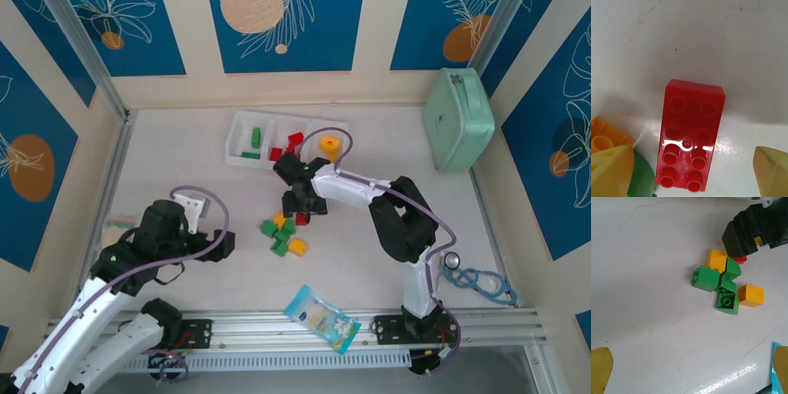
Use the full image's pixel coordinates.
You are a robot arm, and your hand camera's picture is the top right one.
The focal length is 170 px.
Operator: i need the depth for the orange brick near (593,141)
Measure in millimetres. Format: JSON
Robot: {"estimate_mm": 97}
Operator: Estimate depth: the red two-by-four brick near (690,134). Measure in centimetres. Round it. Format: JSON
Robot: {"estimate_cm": 10}
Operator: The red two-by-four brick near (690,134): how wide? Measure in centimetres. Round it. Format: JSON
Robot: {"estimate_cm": 3}
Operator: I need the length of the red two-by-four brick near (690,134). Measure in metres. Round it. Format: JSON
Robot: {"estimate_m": 0.07}
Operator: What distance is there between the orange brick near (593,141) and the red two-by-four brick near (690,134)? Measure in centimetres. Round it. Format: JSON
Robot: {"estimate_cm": 5}
